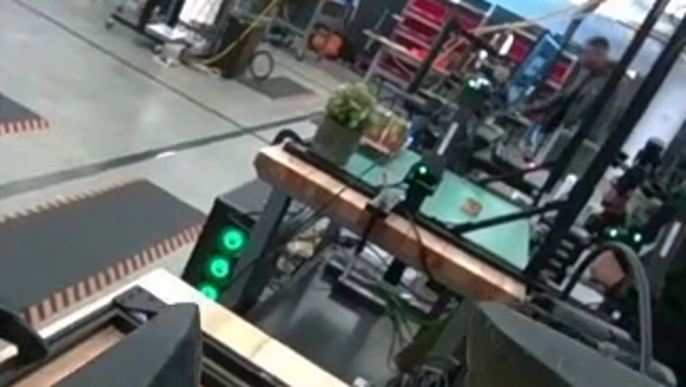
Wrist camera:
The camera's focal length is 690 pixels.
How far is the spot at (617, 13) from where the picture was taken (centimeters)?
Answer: about 506.0 centimeters
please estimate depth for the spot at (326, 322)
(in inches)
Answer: about 106.3 inches
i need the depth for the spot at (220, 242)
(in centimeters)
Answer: about 241.2 centimeters
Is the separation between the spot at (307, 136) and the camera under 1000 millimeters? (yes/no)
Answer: no
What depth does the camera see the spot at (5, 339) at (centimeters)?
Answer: about 66.2 centimeters
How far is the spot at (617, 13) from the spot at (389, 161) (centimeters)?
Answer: about 356.6 centimeters
